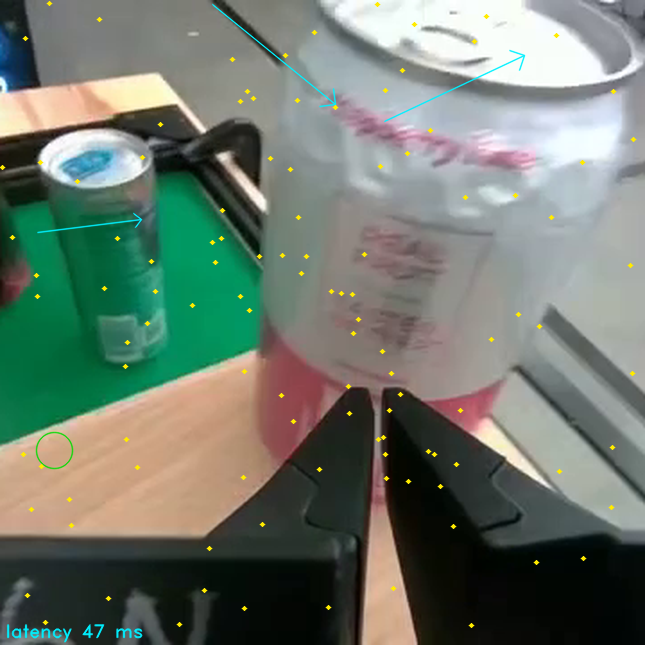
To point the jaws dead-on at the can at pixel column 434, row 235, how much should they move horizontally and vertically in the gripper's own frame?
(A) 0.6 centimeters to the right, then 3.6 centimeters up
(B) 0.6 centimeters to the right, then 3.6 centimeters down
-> A
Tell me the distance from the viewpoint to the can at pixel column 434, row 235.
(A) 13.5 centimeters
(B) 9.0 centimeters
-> B
